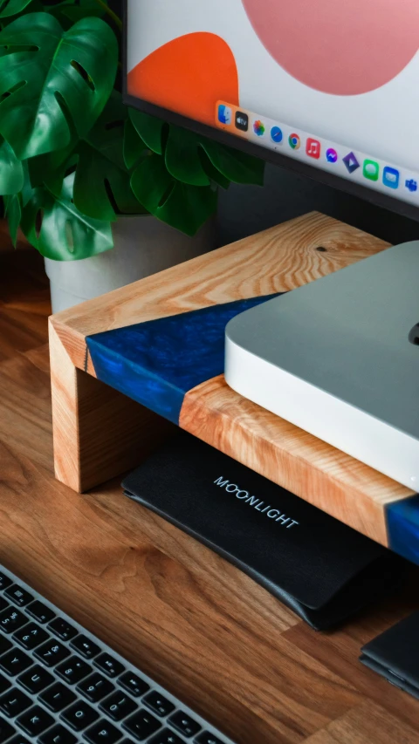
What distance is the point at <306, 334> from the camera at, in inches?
Approximately 36.4 in.
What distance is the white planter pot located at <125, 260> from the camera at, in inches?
Approximately 46.7 in.
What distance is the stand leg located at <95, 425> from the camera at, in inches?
Approximately 40.8 in.
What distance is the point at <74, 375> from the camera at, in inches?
Approximately 39.4 in.
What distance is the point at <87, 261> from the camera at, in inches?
Approximately 46.8 in.
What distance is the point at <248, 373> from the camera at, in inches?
Approximately 35.9 in.
